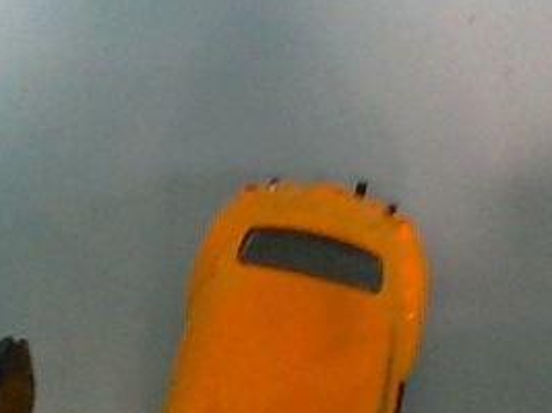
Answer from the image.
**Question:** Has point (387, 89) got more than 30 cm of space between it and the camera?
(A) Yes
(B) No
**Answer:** (B) No

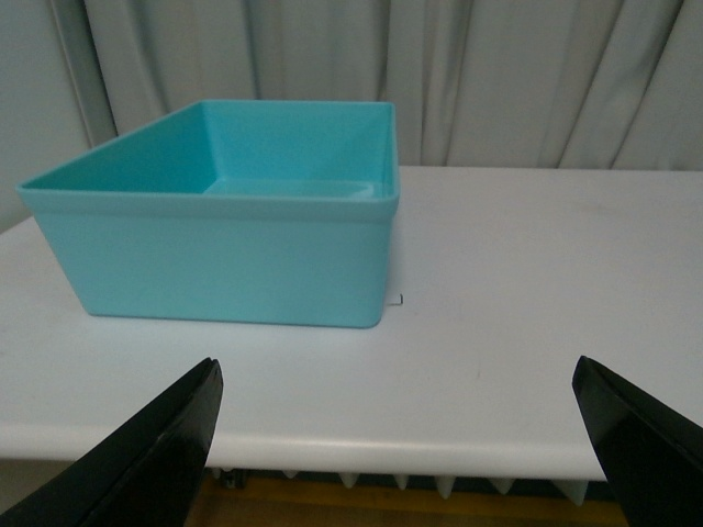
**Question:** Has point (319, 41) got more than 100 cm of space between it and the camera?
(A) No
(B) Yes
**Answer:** (A) No

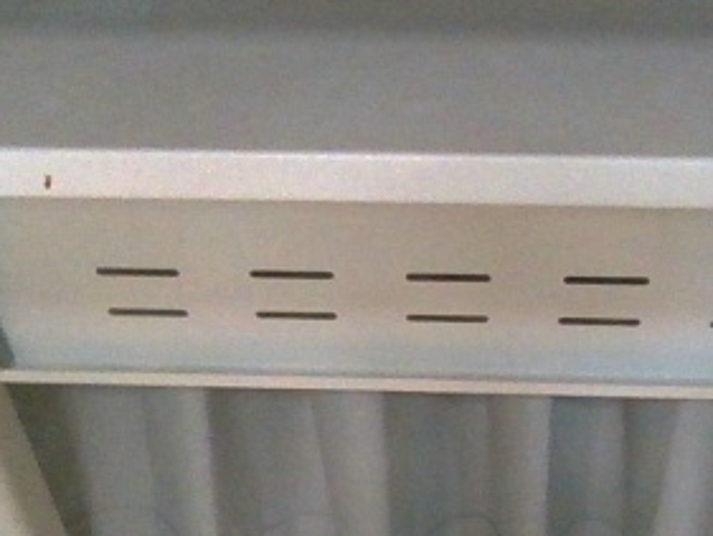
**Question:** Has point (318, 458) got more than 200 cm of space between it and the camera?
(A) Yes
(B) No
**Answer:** (B) No

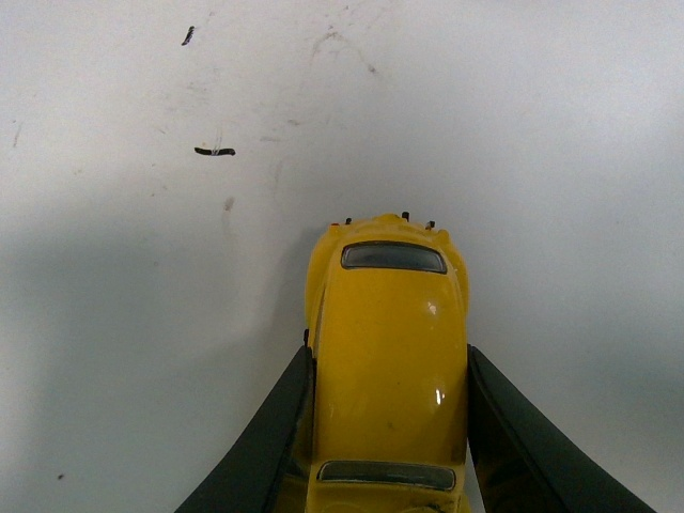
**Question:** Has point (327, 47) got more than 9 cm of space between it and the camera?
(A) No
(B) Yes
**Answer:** (B) Yes

